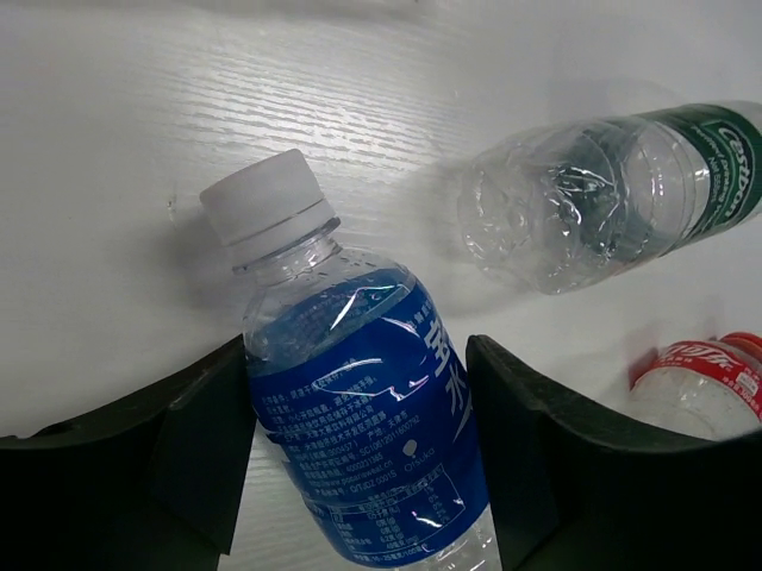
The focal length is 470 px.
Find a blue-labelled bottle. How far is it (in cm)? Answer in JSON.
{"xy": [361, 393], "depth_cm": 11.2}
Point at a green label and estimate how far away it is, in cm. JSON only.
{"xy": [726, 139], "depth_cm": 18.3}
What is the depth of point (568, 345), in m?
0.238
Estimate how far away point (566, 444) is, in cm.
7.0
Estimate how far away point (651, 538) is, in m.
0.054
